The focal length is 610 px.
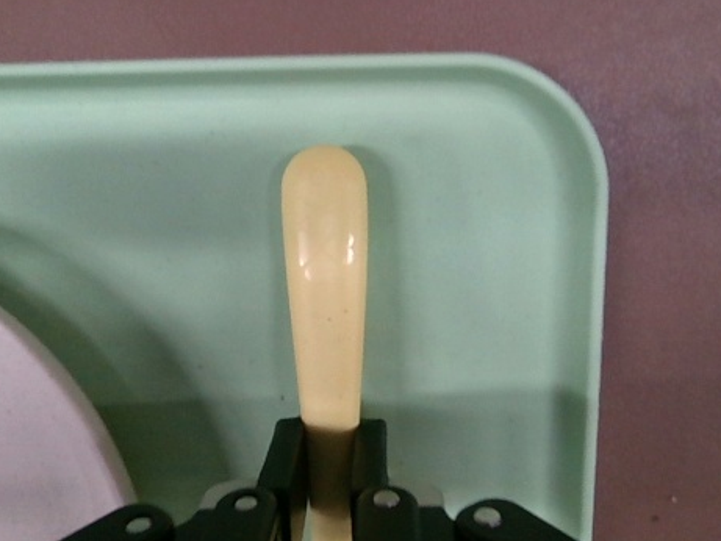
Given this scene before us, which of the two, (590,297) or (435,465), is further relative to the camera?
(435,465)

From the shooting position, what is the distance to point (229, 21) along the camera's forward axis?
0.517 ft

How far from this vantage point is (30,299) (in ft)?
0.574

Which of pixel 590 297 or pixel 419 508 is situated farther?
pixel 590 297

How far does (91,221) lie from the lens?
169 millimetres

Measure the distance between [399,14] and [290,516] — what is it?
123mm

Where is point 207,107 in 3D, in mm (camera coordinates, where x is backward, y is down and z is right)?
(-160, -44, -41)

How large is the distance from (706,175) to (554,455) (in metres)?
0.085

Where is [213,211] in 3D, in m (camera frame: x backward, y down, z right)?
(-0.165, -0.016, -0.040)

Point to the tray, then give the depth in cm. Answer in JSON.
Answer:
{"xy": [493, 247], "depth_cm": 16.0}

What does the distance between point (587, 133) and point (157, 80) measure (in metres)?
0.110

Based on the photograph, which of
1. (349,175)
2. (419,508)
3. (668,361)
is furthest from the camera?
(668,361)

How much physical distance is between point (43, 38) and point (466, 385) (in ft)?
0.494

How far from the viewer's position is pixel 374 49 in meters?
0.156

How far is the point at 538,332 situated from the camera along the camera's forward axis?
0.536 feet

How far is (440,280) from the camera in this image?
6.42 inches

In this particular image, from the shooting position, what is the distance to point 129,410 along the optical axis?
179mm

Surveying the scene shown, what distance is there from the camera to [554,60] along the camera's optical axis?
15.2 cm
